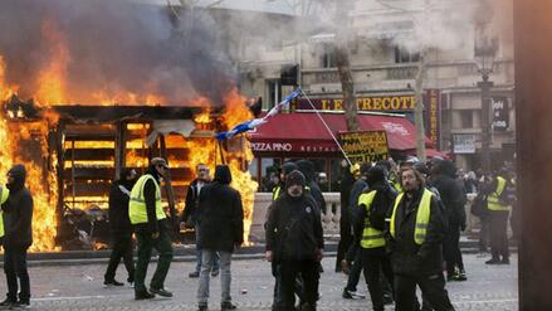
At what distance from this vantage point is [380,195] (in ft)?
45.9

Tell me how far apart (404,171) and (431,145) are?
26.7 meters

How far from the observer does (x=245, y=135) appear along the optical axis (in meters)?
27.4

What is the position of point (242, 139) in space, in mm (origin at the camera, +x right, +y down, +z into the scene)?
(-653, -316, 26221)

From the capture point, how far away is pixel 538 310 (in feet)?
20.7

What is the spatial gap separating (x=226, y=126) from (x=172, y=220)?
5.09 metres

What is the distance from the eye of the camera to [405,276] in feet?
40.8

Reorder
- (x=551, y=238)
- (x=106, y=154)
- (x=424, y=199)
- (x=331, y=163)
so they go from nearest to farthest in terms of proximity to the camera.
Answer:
(x=551, y=238) < (x=424, y=199) < (x=106, y=154) < (x=331, y=163)

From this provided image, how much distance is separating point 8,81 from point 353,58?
38.4 ft

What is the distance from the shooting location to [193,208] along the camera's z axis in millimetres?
19146

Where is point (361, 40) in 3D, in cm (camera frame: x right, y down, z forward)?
(198, -265, 3115)

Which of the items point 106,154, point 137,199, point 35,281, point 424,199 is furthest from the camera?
point 106,154

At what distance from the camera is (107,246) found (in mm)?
25454

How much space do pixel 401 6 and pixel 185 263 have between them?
652 cm

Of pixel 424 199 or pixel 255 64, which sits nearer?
pixel 424 199

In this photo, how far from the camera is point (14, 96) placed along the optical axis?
25.3 meters

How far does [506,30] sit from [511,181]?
8.19 meters

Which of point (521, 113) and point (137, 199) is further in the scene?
point (137, 199)

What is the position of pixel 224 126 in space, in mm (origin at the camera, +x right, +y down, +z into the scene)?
(-977, -550, 25825)

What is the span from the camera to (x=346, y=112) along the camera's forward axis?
107ft

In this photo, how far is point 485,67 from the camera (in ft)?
105

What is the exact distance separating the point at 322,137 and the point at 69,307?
18516 mm
